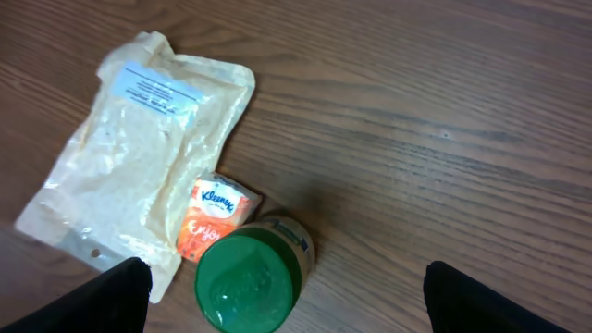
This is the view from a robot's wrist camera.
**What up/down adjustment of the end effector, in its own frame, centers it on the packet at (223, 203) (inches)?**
Down 2.3 in

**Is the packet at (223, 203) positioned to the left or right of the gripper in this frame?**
Left

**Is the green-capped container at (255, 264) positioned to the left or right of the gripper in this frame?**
Left

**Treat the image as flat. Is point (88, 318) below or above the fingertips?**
Below

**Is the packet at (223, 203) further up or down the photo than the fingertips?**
Up

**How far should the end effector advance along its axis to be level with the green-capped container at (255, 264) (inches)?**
2.7 in

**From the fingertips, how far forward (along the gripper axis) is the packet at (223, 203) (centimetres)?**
13.8 cm

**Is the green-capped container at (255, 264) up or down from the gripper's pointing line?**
Down

